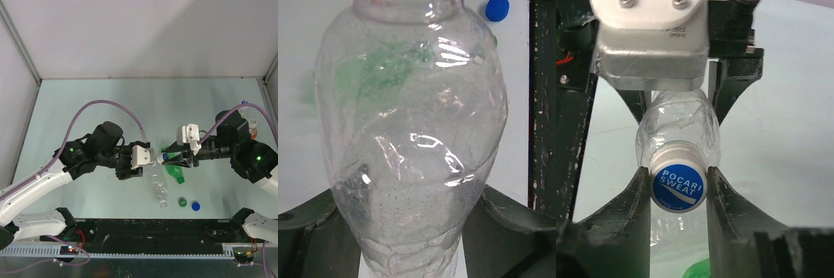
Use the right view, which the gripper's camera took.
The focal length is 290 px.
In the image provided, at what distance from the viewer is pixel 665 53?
0.337 ft

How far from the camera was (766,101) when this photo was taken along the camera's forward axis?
581mm

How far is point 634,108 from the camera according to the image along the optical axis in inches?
8.37

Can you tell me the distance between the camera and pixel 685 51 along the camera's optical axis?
10.3 cm

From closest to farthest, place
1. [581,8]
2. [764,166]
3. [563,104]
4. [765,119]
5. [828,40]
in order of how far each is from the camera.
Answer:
[581,8] < [563,104] < [764,166] < [765,119] < [828,40]

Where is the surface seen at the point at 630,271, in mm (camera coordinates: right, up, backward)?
(-16, -33, -71)

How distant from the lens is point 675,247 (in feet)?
1.391

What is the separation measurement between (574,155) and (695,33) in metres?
0.391

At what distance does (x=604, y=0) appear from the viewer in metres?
0.104

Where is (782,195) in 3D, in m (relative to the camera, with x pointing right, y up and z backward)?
(0.152, -0.098, -0.505)

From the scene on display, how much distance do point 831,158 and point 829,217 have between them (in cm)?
11.6

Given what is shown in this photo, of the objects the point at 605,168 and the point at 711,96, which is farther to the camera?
the point at 605,168

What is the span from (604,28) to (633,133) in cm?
38.6

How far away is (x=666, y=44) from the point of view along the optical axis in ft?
0.336

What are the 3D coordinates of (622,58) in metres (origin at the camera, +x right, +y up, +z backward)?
(-0.027, 0.029, -0.104)

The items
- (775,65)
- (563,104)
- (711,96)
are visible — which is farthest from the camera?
(775,65)

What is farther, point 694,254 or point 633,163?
point 633,163

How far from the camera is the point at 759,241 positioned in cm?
4.2

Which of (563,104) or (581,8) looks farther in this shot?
(563,104)

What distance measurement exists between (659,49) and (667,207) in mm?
71

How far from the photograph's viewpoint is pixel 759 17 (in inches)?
26.84

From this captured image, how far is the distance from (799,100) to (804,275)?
2.020ft

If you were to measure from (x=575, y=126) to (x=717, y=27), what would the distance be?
0.407 meters
